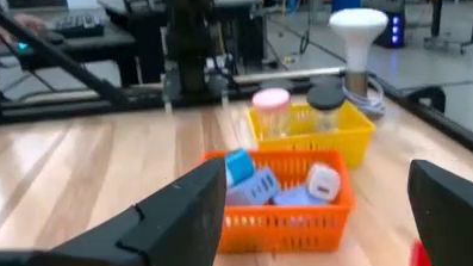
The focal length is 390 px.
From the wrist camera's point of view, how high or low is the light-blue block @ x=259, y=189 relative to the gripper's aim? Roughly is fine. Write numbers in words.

Fifteen centimetres down

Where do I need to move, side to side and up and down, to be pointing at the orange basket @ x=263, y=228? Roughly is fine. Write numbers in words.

Three centimetres to the left, then seventeen centimetres down

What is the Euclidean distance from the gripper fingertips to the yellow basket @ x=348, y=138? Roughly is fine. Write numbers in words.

Thirty-eight centimetres

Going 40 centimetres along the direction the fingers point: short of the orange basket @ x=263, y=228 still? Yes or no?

No

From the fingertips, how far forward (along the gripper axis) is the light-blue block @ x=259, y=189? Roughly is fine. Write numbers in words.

Twenty-four centimetres

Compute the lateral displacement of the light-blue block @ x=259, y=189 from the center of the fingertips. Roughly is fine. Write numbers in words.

Three centimetres to the left

